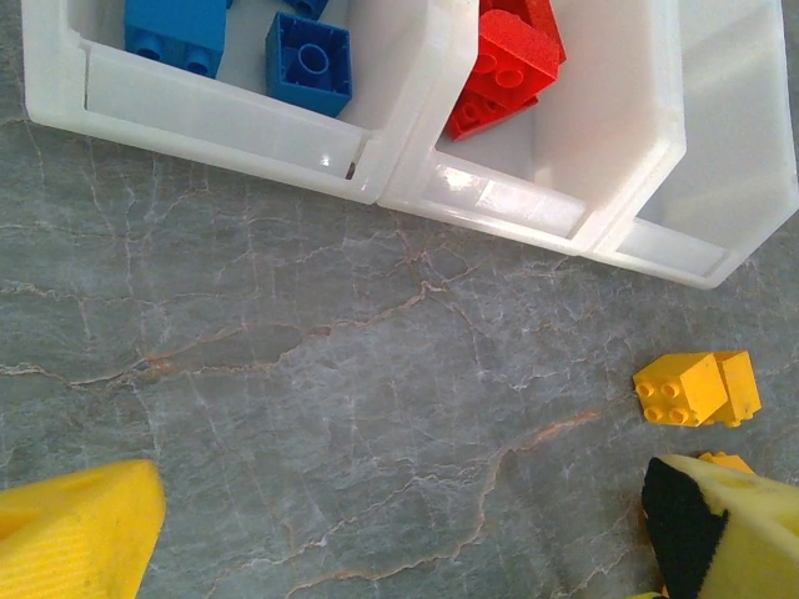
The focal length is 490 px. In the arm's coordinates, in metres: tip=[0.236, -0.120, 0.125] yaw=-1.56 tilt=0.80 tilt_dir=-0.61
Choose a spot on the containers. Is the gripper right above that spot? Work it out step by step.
Containers: at (212, 112)
Going straight down, the gripper lands at: (249, 433)
Offset right in the image ≈ -0.027 m
Offset up in the image ≈ 0.108 m
Image right, in the arm's axes = (cos(yaw), sin(yaw)) = (cos(-1.56), sin(-1.56)) = (0.011, -1.000)
Image up, in the arm's axes = (-sin(yaw), cos(yaw)) = (1.000, 0.011)
Move = offset right × image right + offset up × image up = -0.027 × (0.011, -1.000) + 0.108 × (1.000, 0.011) = (0.108, 0.028) m
New position = tip + move = (0.236, -0.120) + (0.108, 0.028) = (0.344, -0.092) m
Length of the move = √(0.108² + 0.028²) = 0.112 m
Lined up (within 0.02 m)? 0.112 ≥ 0.02, so no
